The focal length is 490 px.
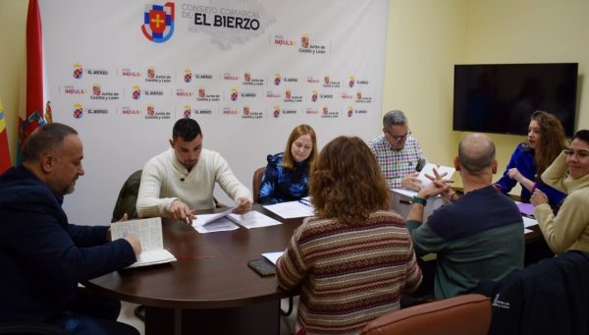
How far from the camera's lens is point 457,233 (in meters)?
1.97

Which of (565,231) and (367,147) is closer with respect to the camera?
(367,147)

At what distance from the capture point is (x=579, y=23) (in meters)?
4.71

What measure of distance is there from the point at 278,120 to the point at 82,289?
9.12 feet

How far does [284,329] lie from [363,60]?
297 centimetres

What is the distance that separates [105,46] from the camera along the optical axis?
3.77 meters

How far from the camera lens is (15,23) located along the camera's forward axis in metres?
3.45

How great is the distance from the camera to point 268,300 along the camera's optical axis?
1.77 meters

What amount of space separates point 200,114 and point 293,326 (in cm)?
198

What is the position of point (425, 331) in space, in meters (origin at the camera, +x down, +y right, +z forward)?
(0.45, 0.36, 1.37)

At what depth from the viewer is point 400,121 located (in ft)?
12.5

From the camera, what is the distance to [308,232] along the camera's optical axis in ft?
5.49

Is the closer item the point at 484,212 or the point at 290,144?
the point at 484,212

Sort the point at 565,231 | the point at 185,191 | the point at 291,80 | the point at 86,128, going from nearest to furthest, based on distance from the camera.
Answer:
the point at 565,231, the point at 185,191, the point at 86,128, the point at 291,80

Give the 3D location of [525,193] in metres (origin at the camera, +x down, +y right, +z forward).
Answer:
(0.19, 1.69, 3.59)

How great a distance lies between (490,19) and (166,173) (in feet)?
13.8

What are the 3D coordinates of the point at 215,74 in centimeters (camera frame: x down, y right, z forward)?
(-81, -68, 425)

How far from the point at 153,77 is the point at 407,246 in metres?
2.88

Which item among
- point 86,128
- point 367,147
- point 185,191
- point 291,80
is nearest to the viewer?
point 367,147

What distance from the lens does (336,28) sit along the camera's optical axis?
485cm

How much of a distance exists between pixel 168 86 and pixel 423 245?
2.74 metres

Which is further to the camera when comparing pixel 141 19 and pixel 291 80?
pixel 291 80

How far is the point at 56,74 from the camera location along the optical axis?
3613mm
